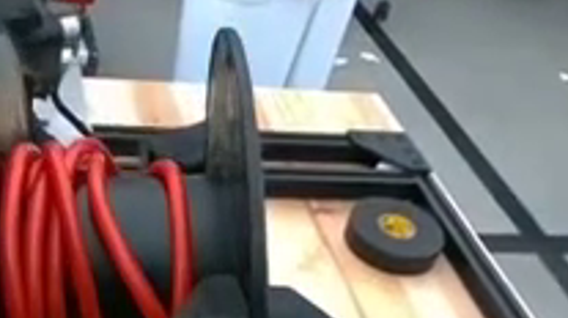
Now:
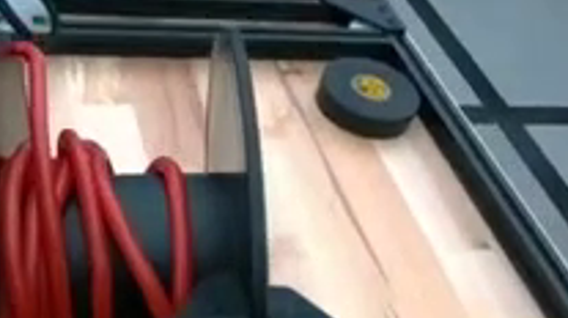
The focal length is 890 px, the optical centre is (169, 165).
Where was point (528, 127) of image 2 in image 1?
out of view
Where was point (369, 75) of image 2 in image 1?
[395, 214]
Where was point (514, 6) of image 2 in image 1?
[549, 136]
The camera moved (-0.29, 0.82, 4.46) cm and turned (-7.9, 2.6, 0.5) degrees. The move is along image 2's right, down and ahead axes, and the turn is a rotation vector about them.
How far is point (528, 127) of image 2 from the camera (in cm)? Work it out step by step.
In image 1: out of view, so can't triangulate
Depth by eye: about 211.2 cm
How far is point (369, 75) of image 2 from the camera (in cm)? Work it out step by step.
In image 1: (395, 214)
Lens distortion: small
Without the rotation = (395, 214) rotated by (7.9, -2.6, -0.5) degrees = (353, 89)
Shift in x = 353 - 369 = -16 px
Pixels from centre = 353 - 169 = 184 px
Depth = (focal length * move right - pixels from centre * move ahead) / shift = (890 * (-0.29) - 184 * 4.46) / (-16) = (-258.1 - 820.64) / (-16) = -1078.74 / (-16) = 67.4 cm
